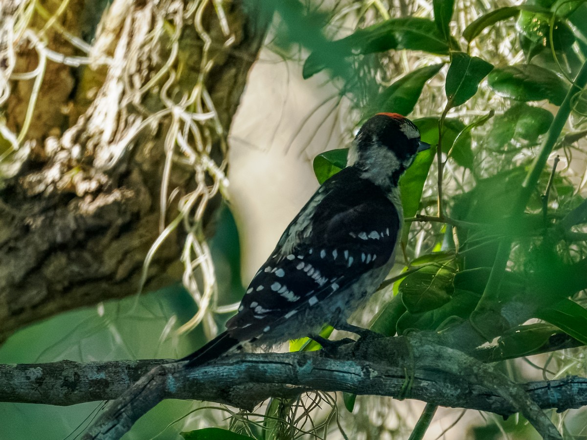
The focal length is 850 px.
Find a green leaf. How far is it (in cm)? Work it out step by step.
Position in the image: (385, 41)
Endpoints: (305, 59), (452, 38)
Size in pixels = sqrt((452 - 305)^2 + (59 - 38)^2) = 148 px
Real size: about 6.7 cm
Distance = focal length * real size / size in pixels = 850 * 6.7 / 148 = 38.5 cm
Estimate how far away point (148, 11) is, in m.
0.55
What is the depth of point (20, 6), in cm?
55.1
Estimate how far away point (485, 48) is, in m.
0.50
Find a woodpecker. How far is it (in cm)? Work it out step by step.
Position in the image: (328, 247)
Endpoints: (196, 364), (417, 129)
Size in pixels = sqrt((417 - 196)^2 + (364 - 129)^2) = 323 px
Real size: about 14.8 cm
Distance = focal length * real size / size in pixels = 850 * 14.8 / 323 = 38.9 cm
